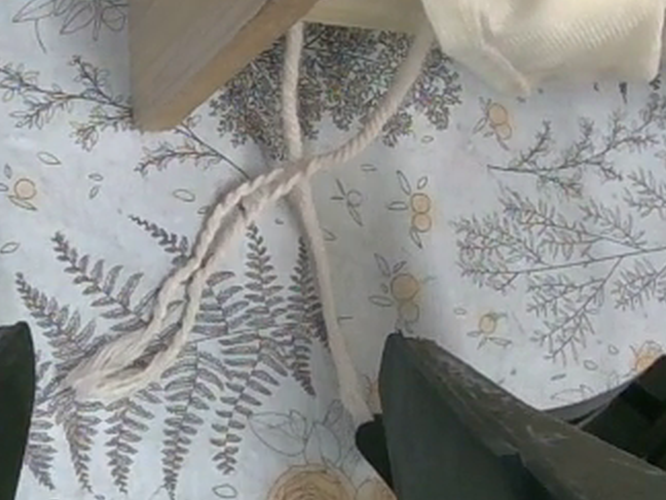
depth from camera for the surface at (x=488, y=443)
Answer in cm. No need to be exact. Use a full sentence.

Judging by eye, the surface at (x=488, y=443) is 10 centimetres from the camera.

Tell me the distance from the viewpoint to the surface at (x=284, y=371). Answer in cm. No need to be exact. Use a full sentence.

Seen from the camera, the surface at (x=284, y=371) lies at a depth of 34 centimetres.

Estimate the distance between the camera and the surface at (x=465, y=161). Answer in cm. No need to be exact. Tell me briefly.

The surface at (x=465, y=161) sits 39 centimetres from the camera.

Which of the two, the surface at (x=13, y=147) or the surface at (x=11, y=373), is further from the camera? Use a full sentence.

Of the surface at (x=13, y=147) and the surface at (x=11, y=373), the one farther from the camera is the surface at (x=13, y=147).

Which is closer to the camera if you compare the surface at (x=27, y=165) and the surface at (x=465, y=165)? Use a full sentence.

Between the surface at (x=27, y=165) and the surface at (x=465, y=165), the one that comes first in depth is the surface at (x=27, y=165).

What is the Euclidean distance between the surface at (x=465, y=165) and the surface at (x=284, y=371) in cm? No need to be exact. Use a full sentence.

Taking depth into account, the surface at (x=465, y=165) and the surface at (x=284, y=371) are 12 centimetres apart.

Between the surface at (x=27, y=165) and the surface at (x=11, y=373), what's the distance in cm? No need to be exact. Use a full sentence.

The direct distance between the surface at (x=27, y=165) and the surface at (x=11, y=373) works out to 18 centimetres.

